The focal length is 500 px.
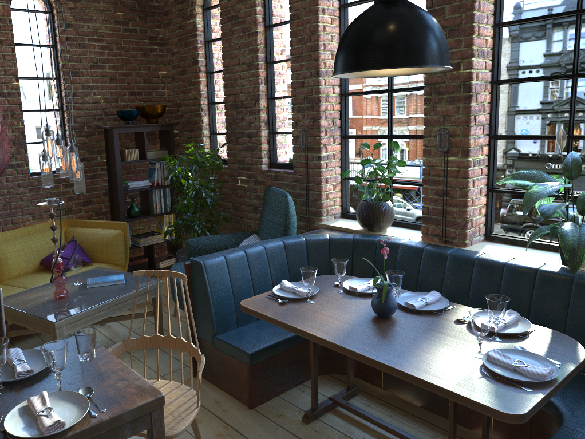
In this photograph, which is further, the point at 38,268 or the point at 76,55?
the point at 76,55

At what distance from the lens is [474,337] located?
239 centimetres

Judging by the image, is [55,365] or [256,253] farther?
[256,253]

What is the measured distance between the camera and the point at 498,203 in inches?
134

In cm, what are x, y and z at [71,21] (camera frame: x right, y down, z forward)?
(-217, -194, 472)

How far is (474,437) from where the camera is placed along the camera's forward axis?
276cm

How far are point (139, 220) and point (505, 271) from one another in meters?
3.88

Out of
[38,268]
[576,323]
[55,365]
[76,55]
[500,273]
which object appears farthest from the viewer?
[76,55]

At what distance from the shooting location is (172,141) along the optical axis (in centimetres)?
531

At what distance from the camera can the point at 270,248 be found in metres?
3.50

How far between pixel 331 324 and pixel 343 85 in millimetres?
2241

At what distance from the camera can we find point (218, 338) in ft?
10.2

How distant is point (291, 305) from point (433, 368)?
0.91 m

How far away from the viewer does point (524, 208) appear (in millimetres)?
2727

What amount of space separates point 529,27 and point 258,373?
2592mm

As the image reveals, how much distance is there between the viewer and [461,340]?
7.78 feet

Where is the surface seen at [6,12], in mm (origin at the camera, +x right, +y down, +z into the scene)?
(-2597, -1880, 4310)

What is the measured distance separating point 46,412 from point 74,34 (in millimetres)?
4208

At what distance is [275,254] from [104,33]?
10.4 ft

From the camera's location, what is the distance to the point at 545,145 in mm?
3154

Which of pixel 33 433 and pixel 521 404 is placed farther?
pixel 521 404

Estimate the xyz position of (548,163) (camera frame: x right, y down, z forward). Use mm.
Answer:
(1517, -334, 3164)

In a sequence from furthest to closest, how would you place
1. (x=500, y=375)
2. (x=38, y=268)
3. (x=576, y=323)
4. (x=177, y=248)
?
(x=177, y=248) → (x=38, y=268) → (x=576, y=323) → (x=500, y=375)
